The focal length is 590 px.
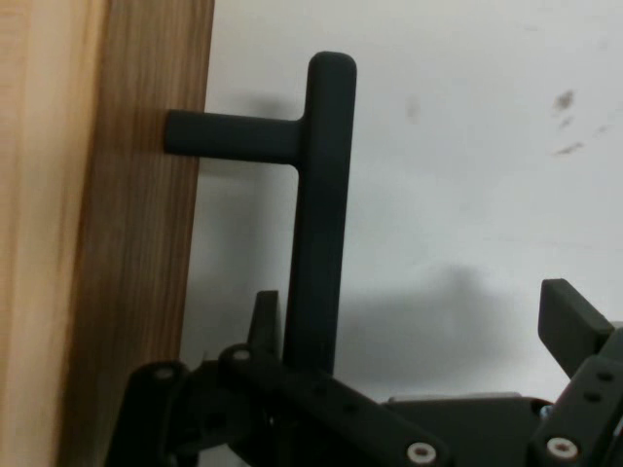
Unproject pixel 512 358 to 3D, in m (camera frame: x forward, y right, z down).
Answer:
(0.226, 0.076, 0.048)

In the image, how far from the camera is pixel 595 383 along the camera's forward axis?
0.112m

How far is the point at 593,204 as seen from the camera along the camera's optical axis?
0.231 meters

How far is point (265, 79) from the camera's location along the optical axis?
0.236 meters

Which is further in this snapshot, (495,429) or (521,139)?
(521,139)

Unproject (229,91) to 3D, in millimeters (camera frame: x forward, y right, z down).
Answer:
(236, -33, -56)

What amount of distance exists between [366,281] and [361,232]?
0.020 meters

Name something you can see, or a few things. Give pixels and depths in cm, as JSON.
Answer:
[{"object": "black bar handle", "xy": [316, 215], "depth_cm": 16.0}]

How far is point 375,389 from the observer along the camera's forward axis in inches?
8.87

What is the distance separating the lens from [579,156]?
23.3cm

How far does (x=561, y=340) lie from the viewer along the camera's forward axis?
6.64 inches

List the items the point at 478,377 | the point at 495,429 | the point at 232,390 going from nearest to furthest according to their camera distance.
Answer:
1. the point at 495,429
2. the point at 232,390
3. the point at 478,377

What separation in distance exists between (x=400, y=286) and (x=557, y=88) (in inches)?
3.96

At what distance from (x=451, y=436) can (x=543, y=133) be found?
162 millimetres

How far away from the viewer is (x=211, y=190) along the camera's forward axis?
0.233 metres

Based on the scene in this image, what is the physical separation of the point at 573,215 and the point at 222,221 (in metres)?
0.137

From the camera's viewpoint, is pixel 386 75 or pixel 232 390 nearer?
pixel 232 390

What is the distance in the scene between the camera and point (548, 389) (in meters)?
0.225
